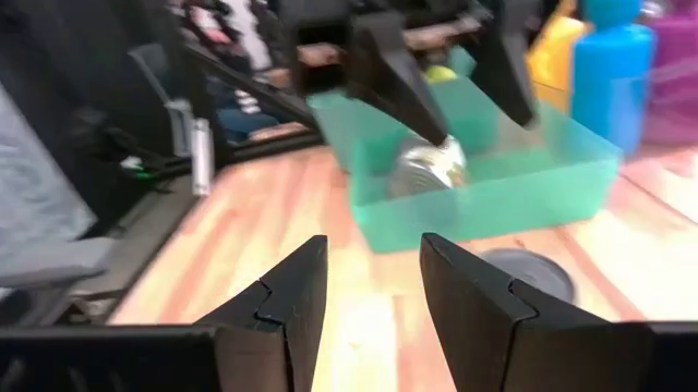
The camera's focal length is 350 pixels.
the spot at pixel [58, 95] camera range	2.281 m
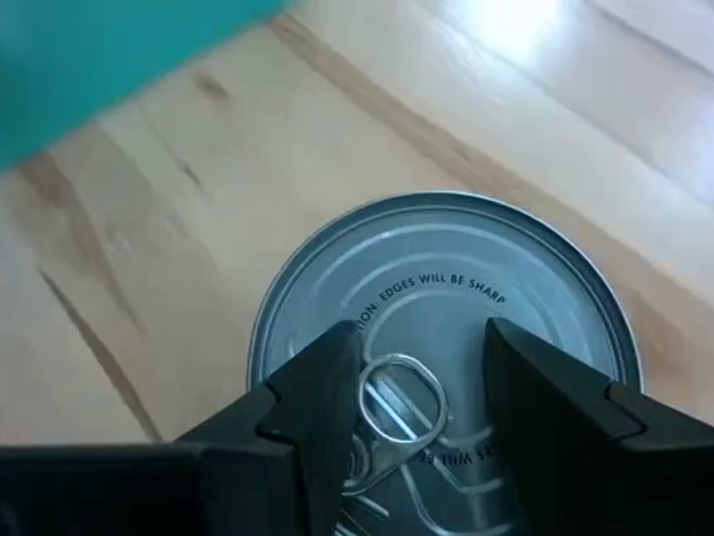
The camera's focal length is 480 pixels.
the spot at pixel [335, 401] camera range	0.078 m
